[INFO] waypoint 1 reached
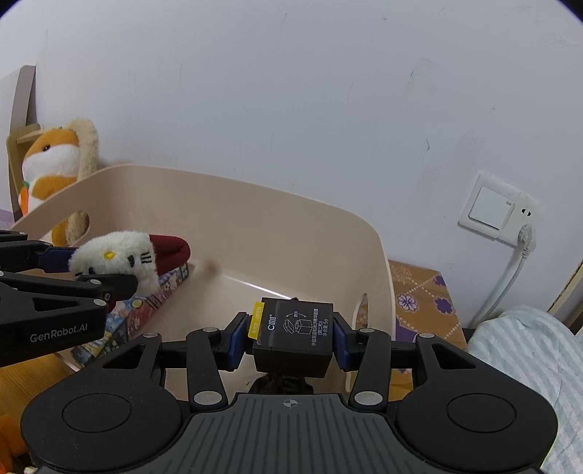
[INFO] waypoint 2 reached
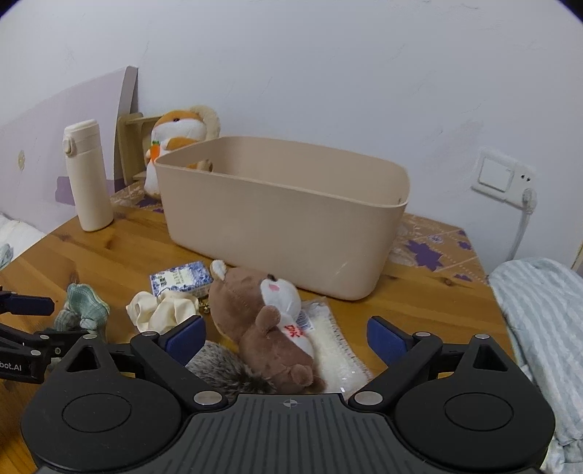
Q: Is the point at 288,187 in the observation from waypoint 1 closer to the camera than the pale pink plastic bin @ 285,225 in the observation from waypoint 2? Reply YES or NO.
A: NO
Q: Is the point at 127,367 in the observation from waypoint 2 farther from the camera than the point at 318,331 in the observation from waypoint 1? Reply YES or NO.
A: NO
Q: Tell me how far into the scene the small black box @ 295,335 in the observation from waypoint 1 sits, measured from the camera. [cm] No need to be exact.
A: 12 centimeters
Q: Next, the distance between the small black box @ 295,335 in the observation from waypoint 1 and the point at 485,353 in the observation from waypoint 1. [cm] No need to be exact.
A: 33 centimeters
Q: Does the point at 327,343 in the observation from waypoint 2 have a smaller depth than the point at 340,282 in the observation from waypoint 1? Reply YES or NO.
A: YES
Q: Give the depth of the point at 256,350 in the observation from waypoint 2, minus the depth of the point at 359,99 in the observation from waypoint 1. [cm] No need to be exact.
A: -11 centimeters
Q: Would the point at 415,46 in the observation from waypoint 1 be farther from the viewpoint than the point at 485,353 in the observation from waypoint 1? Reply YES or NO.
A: NO
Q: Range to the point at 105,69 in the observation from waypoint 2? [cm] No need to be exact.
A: 50 centimeters
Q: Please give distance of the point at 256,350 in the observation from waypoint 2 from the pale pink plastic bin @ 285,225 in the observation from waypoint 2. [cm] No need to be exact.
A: 12 centimeters
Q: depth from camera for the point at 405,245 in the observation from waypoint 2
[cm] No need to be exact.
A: 40 centimeters
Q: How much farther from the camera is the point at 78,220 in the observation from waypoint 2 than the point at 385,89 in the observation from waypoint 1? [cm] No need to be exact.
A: 13 centimeters
